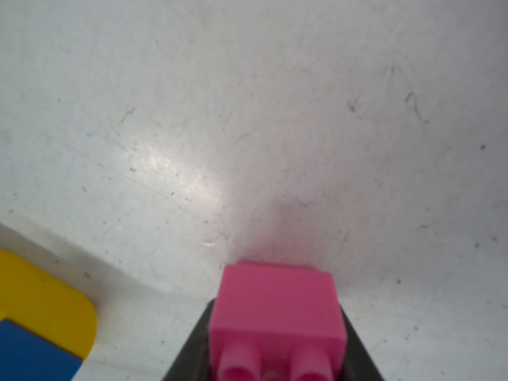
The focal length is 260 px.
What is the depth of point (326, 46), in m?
0.072
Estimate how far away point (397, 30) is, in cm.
7.0
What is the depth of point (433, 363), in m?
0.115
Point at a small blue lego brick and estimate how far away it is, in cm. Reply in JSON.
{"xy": [11, 364], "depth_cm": 8.7}
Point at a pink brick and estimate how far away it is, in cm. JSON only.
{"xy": [277, 327], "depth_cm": 6.5}
